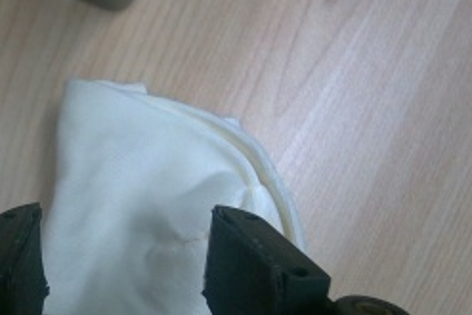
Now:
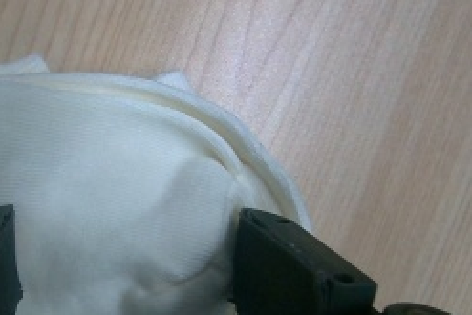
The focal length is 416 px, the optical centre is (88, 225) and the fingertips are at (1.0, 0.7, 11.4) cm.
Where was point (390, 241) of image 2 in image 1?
[391, 232]
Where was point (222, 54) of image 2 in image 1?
[264, 86]
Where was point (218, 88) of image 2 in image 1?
[260, 109]
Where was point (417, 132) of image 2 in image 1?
[416, 149]
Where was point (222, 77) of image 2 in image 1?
[263, 102]
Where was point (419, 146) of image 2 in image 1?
[418, 159]
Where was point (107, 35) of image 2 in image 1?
[182, 70]
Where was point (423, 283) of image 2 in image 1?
[419, 267]
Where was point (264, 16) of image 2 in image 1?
[297, 60]
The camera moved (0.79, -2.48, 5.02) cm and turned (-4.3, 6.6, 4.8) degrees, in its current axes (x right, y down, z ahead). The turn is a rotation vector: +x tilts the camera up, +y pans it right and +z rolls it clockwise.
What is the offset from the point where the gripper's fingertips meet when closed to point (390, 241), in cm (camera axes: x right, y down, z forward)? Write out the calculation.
Match in image 1: (391, 232)
Lens distortion: small
With the camera's turn undone = (391, 232) rotated by (4.3, -6.6, -4.8) degrees = (322, 180)
Parallax in x = 322 - 390 = -68 px
Pixels from centre = 322 - 88 = 234 px
Depth = (focal length * move right - pixels from centre * move ahead) / parallax = (416 * 0.79 - 234 * 5.02) / (-68) = (328.64 - 1174.68) / (-68) = -846.04 / (-68) = 12.4 cm
Right of the camera = (x - centre x) * depth / focal length = (390 - 88) * 12.4 / 416 = 9.0 cm
Down from the camera = (y - centre y) * depth / focal length = (241 - 225) * 12.4 / 416 = 0.5 cm
Offset = (right, down, depth) - fingertips = (9.0, 0.5, 12.4) - (1.0, 0.7, 11.4) = (8.0, -0.2, 1.0) cm
Between the fingers? no
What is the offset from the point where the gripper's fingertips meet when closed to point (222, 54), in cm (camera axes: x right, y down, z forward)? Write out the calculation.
Match in image 1: (264, 86)
Lens distortion: small
With the camera's turn undone = (264, 86) rotated by (4.3, -6.6, -4.8) degrees = (201, 44)
Parallax in x = 201 - 222 = -21 px
Pixels from centre = 201 - 88 = 113 px
Depth = (focal length * move right - pixels from centre * move ahead) / parallax = (416 * 0.79 - 113 * 5.02) / (-21) = (328.64 - 567.26) / (-21) = -238.62 / (-21) = 11.4 cm
Right of the camera = (x - centre x) * depth / focal length = (222 - 88) * 11.4 / 416 = 3.7 cm
Down from the camera = (y - centre y) * depth / focal length = (54 - 225) * 11.4 / 416 = -4.7 cm
Offset = (right, down, depth) - fingertips = (3.7, -4.7, 11.4) - (1.0, 0.7, 11.4) = (2.7, -5.4, 0.0) cm
Between the fingers? no
